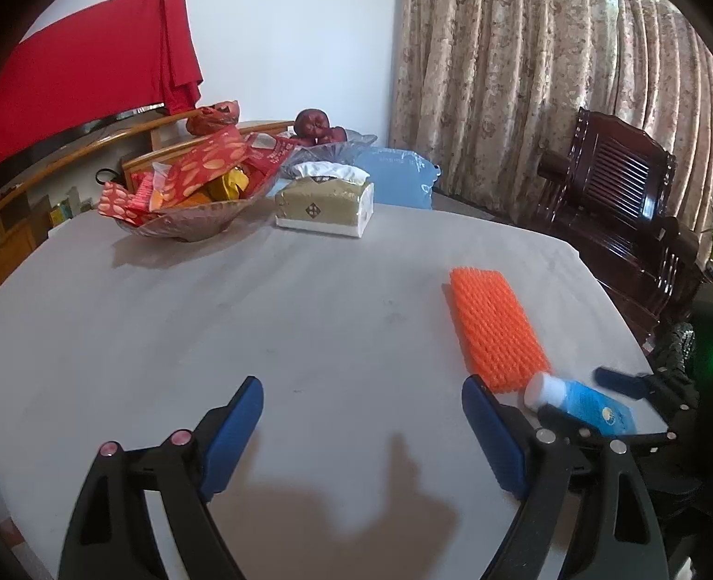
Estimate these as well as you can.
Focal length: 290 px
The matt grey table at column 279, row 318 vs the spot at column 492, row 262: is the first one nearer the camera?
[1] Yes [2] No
[1] Yes

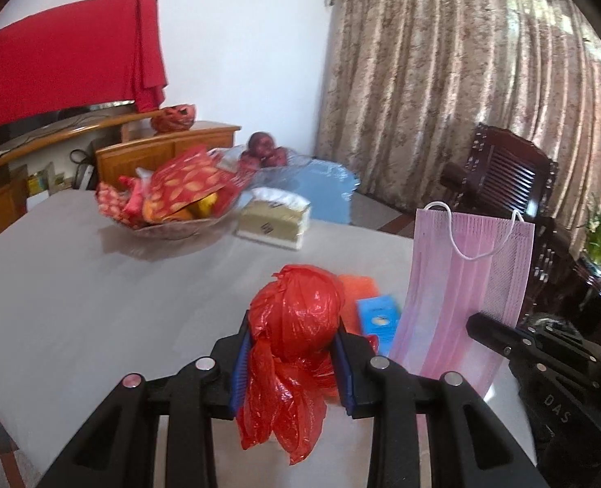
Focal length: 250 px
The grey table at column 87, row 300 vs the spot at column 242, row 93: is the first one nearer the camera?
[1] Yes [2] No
[1] Yes

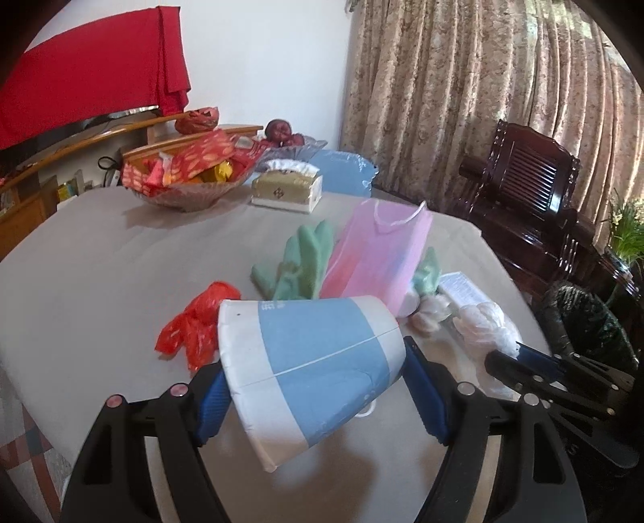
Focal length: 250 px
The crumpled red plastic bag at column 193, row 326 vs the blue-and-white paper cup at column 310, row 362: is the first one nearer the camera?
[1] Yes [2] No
[2] No

